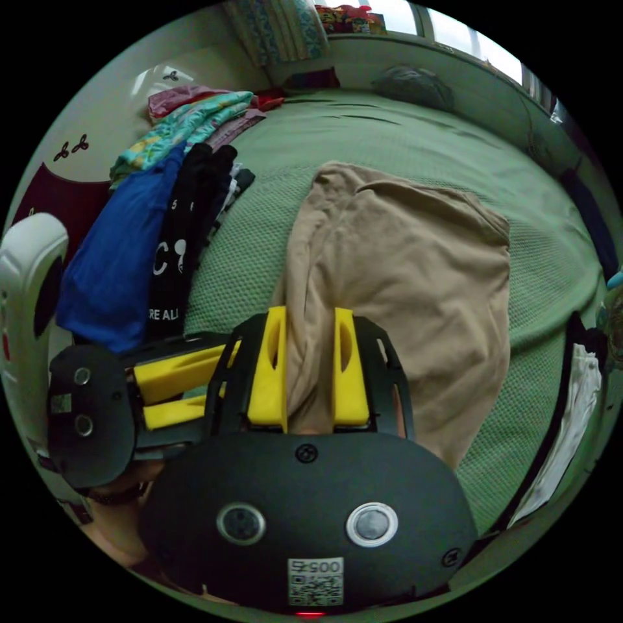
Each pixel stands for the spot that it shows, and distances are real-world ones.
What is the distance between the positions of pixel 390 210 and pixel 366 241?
0.056 meters

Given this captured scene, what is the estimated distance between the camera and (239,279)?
0.218 meters

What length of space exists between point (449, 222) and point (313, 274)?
18.7 centimetres

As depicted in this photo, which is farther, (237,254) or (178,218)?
(237,254)

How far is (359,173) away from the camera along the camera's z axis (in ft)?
0.673

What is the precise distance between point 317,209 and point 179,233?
6.93 inches

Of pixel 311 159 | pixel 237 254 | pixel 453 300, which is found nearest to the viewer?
pixel 453 300

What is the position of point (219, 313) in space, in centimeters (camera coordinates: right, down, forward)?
(-11.9, -0.4, 21.2)

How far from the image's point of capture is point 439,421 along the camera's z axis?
14.1 cm

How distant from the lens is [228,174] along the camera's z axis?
22.0 centimetres

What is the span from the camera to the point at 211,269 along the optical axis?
0.765ft

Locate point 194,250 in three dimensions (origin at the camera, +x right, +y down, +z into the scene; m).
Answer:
(-0.160, -0.088, 0.204)

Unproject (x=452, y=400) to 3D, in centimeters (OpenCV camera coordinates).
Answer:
(14.0, 8.4, 13.9)

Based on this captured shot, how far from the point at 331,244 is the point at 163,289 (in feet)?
0.679

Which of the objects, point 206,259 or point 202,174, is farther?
point 206,259

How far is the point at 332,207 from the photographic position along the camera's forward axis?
0.204 meters

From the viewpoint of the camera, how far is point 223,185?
0.716ft

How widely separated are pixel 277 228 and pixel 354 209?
0.105m

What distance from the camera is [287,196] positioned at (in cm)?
24.8

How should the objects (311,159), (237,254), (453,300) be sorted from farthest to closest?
(311,159)
(237,254)
(453,300)

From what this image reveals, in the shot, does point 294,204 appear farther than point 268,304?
Yes

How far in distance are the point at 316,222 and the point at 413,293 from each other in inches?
5.36

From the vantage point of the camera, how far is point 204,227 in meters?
0.213
